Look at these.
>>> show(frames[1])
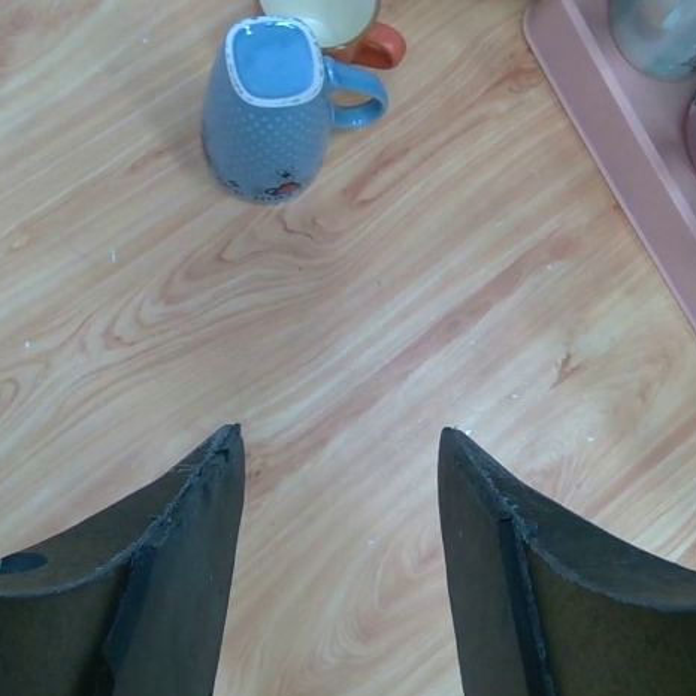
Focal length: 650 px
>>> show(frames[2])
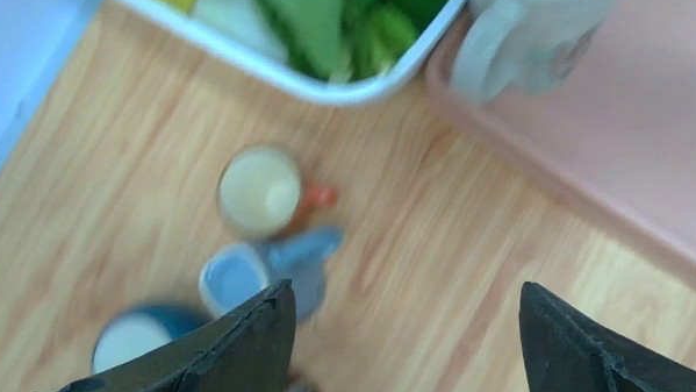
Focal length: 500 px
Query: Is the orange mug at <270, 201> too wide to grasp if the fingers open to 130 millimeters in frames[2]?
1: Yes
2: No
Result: 2
